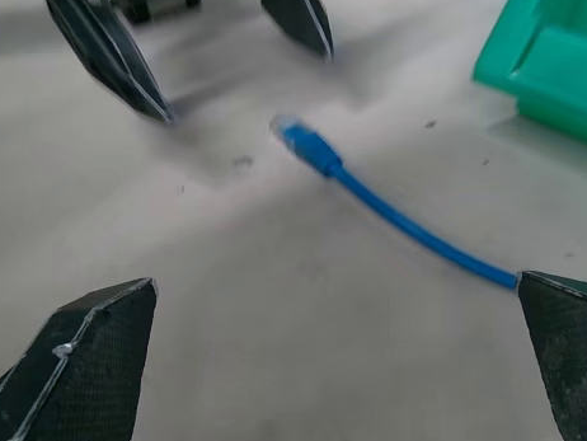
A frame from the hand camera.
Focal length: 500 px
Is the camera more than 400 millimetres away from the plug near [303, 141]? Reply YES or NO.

NO

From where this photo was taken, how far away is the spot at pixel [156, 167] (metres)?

0.202 metres

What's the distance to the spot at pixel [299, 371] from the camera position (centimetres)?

13.5 centimetres

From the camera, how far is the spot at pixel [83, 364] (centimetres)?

6.9 centimetres

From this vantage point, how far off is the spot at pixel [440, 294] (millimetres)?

151 millimetres

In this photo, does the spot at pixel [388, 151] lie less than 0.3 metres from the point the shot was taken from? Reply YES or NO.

YES

